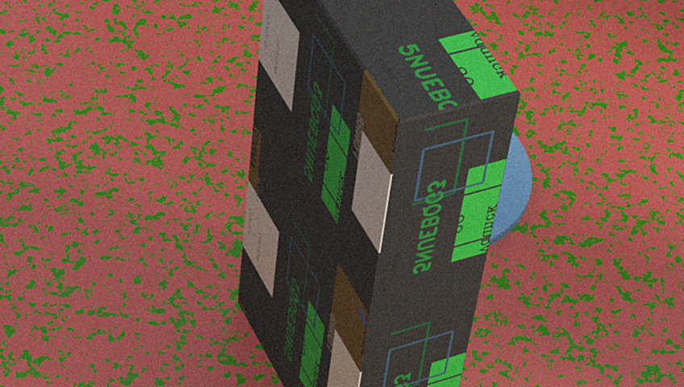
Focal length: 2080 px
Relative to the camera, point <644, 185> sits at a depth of 32.4 inches.
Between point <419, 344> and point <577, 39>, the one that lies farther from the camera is point <577, 39>.
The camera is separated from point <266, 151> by 27.1 inches.
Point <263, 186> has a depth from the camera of 27.6 inches.
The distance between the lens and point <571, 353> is 29.8 inches.
